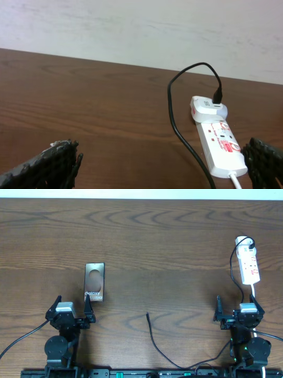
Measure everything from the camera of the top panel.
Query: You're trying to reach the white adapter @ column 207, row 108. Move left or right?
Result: Right.
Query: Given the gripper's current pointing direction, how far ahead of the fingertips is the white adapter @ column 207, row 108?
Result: 22.4 cm.
